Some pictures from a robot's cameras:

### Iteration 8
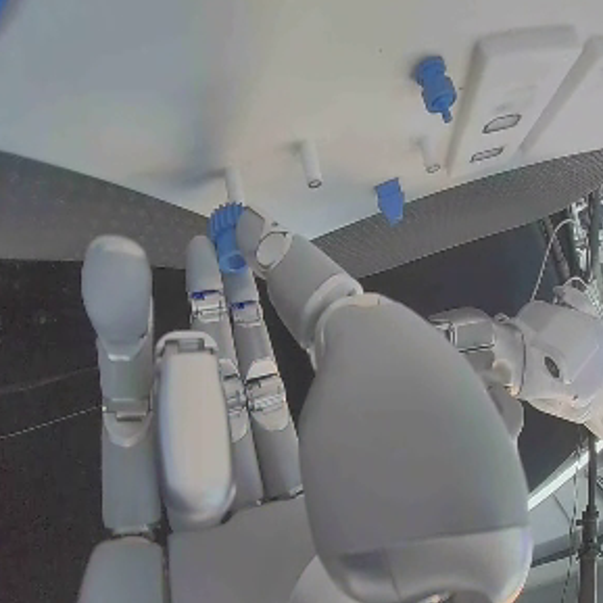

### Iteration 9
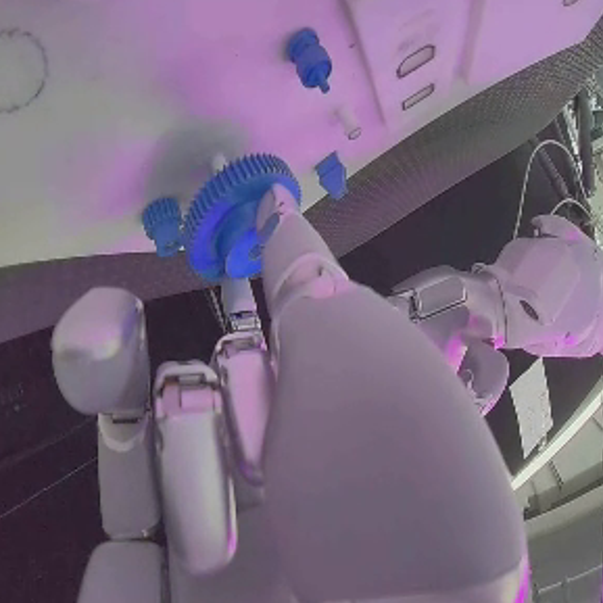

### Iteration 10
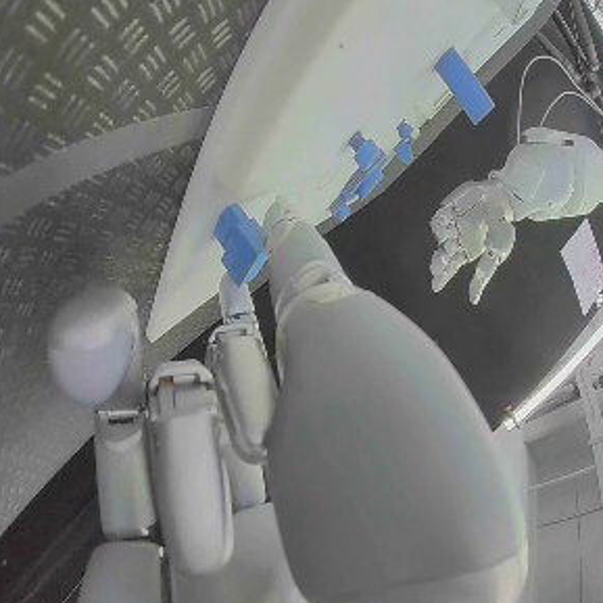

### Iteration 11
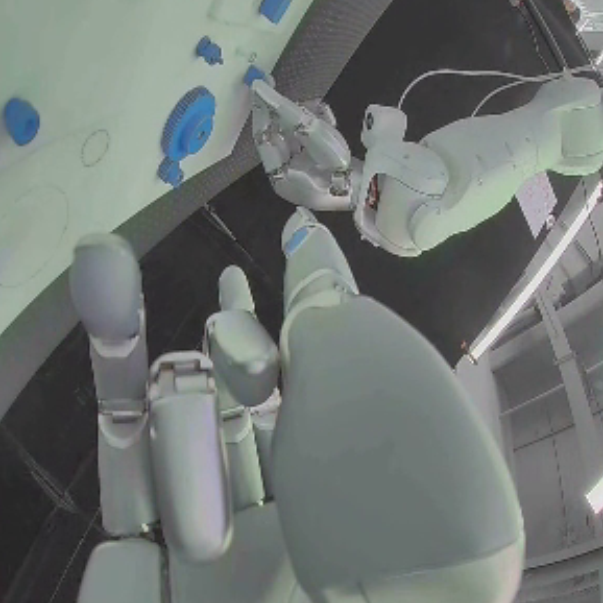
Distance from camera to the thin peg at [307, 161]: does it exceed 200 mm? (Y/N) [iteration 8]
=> N.
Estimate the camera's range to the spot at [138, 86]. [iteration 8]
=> 76 mm.
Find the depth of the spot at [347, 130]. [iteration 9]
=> 153 mm.
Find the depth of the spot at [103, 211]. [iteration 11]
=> 201 mm.
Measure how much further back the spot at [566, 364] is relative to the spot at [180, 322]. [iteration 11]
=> 926 mm.
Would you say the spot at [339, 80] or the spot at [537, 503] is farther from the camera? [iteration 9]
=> The spot at [537, 503].
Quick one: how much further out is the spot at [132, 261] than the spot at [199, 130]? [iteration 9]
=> 67 mm.
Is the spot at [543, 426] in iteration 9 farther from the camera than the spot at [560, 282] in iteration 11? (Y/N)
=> N.
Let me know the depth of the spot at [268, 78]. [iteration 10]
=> 71 mm.
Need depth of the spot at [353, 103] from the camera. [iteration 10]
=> 105 mm.
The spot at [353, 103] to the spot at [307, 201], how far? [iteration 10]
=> 124 mm.
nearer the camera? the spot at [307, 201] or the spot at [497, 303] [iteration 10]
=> The spot at [307, 201].
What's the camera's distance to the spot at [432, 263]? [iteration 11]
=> 1101 mm.
